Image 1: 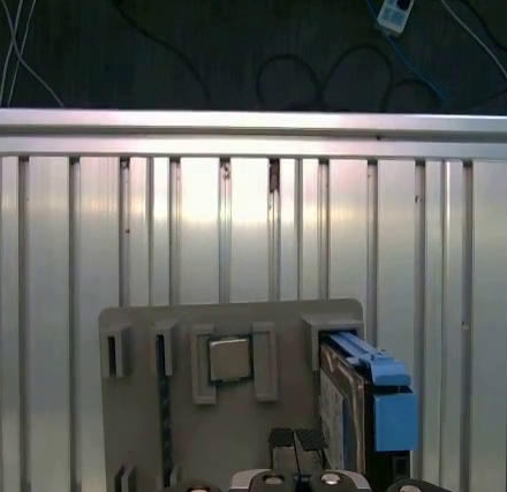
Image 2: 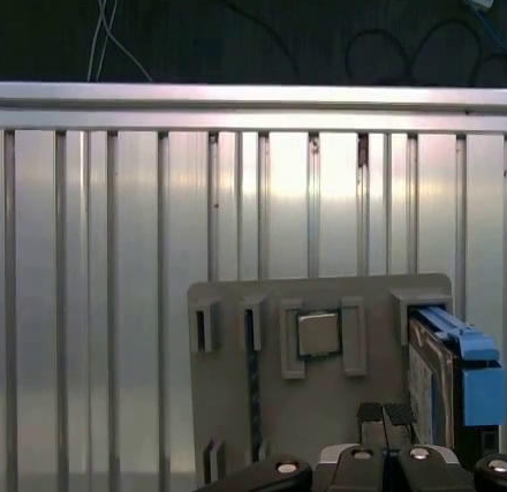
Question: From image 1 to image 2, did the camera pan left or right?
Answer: Left.

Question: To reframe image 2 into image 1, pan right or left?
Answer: Right.

